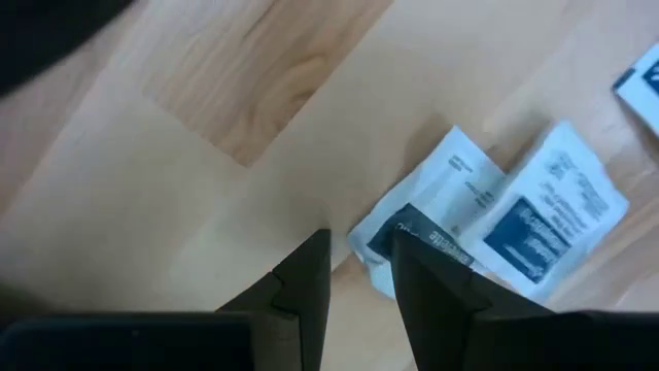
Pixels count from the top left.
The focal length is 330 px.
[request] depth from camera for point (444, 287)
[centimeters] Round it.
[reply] Depth: 7 centimeters.
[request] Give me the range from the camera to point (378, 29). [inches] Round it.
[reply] It's 3 inches away.
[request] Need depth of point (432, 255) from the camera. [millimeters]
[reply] It's roughly 85 millimeters from the lens.
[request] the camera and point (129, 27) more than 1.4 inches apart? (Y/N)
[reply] Y
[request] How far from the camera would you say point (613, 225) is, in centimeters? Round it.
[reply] Depth: 12 centimeters.
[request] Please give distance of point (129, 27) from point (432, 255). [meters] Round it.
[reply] I'd say 0.09 meters.
